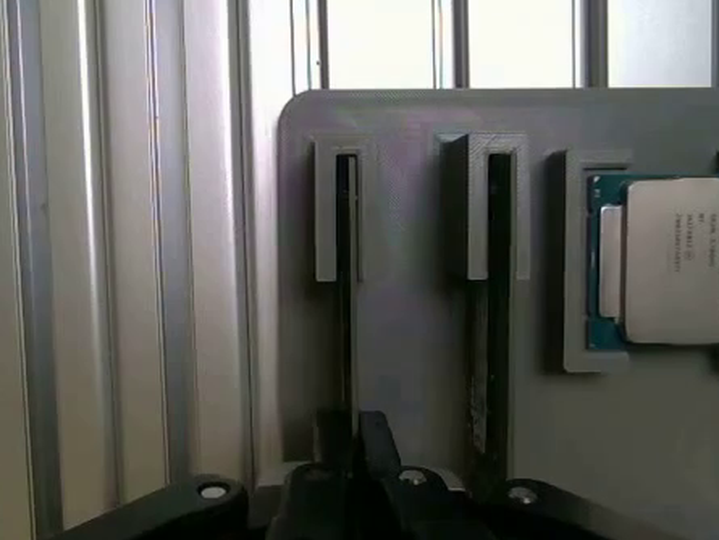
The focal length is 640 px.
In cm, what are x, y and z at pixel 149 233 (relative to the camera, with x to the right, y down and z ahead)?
(-6.0, -1.0, 17.7)

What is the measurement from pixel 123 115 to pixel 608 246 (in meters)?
0.135

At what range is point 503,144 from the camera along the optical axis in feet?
0.504

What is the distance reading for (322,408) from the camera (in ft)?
0.589

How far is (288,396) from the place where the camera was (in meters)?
0.180

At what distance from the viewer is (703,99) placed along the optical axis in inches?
7.16

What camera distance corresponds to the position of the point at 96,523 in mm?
90

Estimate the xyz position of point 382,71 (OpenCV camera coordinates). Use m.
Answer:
(0.006, -0.056, 0.179)

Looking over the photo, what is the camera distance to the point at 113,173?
0.175m

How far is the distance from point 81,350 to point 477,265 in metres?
0.113

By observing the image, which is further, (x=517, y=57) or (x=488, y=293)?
(x=517, y=57)

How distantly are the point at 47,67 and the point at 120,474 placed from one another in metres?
0.119

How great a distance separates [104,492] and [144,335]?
48 millimetres

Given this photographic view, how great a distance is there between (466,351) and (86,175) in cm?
11.8

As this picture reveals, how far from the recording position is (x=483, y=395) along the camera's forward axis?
16.9cm

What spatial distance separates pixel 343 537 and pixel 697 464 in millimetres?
138

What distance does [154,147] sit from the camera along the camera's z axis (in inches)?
6.95

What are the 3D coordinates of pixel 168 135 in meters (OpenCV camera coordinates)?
(-0.054, -0.039, 0.177)

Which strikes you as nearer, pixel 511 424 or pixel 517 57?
pixel 511 424

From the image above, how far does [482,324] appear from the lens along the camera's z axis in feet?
0.555
